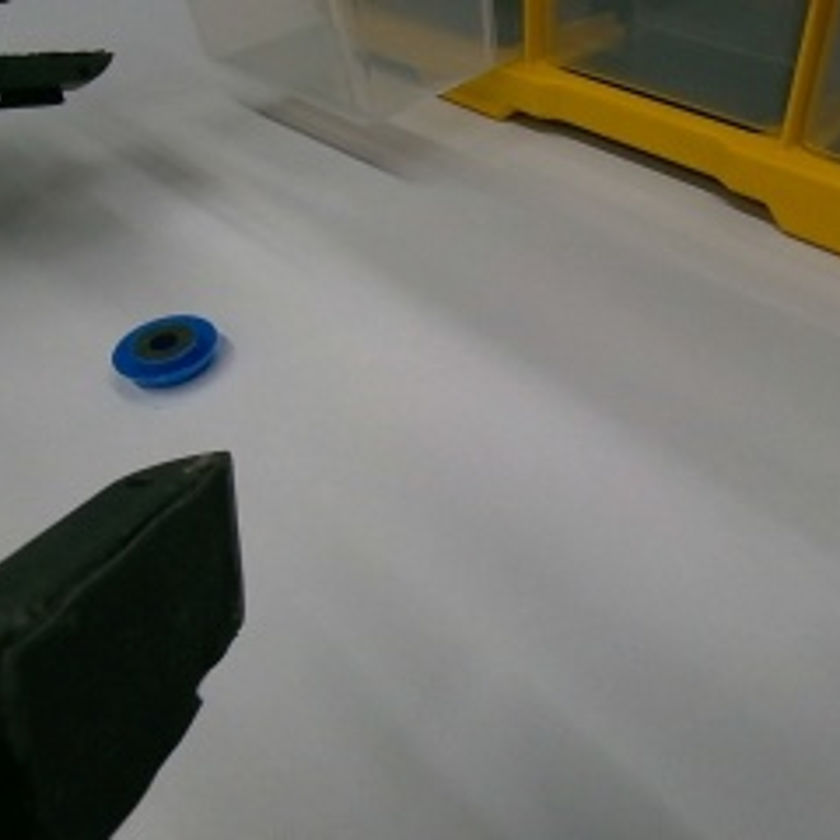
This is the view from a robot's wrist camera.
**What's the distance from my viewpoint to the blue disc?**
219 mm.

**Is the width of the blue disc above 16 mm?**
Yes.

